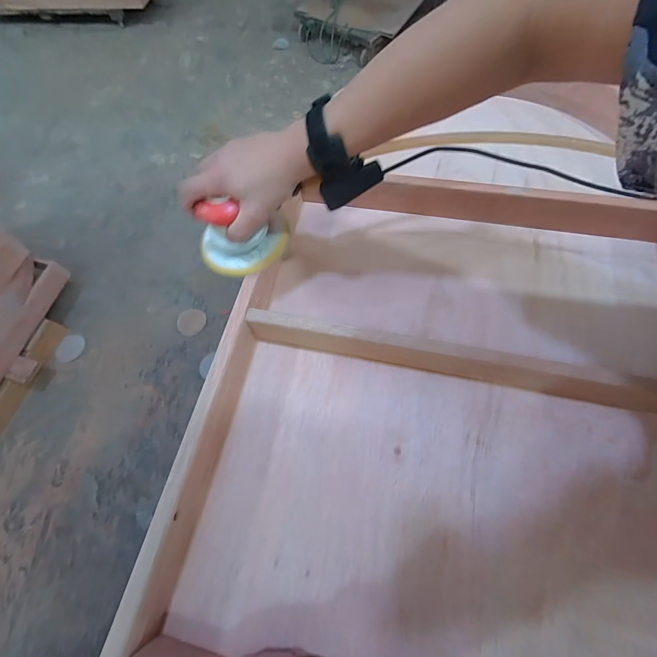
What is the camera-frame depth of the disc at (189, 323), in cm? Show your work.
Opposite edges: (176, 322), (206, 322)
Real size across the line of sight ≈ 12.5 cm
Size in pixels = 206 − 176 = 30 px
Focal length ≈ 320 px
Depth = focal length × real size ÷ size in pixels = 320 × 12.5 ÷ 30 = 133.3 cm
